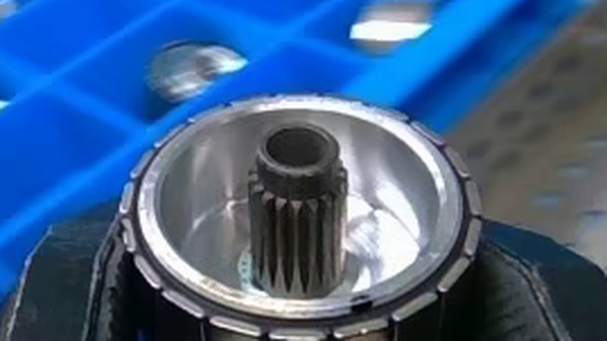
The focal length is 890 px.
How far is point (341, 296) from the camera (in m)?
0.077
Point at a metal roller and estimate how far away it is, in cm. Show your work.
Pixel: (298, 276)
Endpoints: (136, 277), (461, 277)
Span in pixels = 461 - 136 = 325 px
Physical span ≈ 2.9 cm
Distance = focal length × physical span / span in pixels = 890 × 2.9 / 325 = 7.9 cm
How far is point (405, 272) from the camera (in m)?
0.080
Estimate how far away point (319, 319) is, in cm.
7.6
